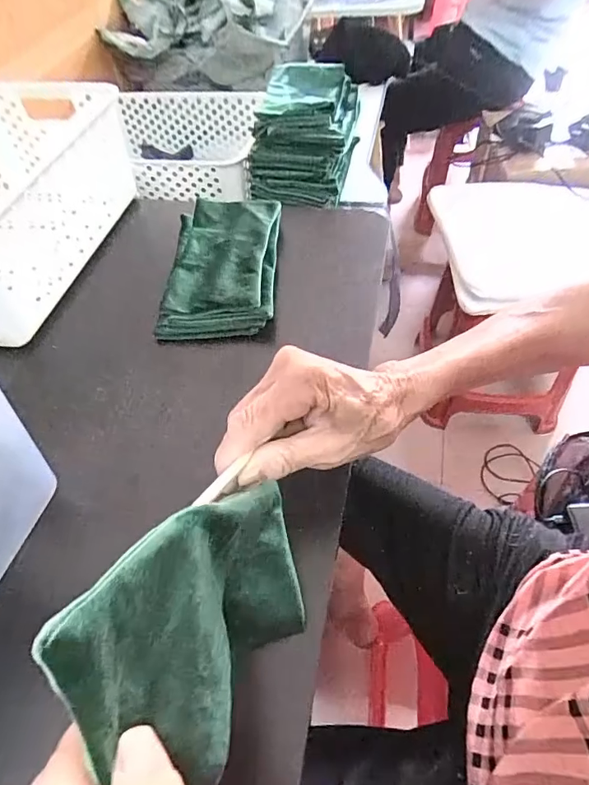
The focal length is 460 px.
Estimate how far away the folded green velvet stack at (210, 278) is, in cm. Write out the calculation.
Opposite edges: (212, 199), (212, 340)
Real size ≈ 13.9 cm
Apparent size = 340 − 199 = 141 px
Distance from the camera = focal length × real size ÷ apparent size = 460 × 13.9 ÷ 141 = 45.3 cm
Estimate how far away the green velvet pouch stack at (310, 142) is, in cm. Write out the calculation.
Opposite edges: (302, 63), (302, 205)
Real size ≈ 19.0 cm
Apparent size = 205 − 63 = 142 px
Distance from the camera = focal length × real size ÷ apparent size = 460 × 19.0 ÷ 142 = 61.5 cm
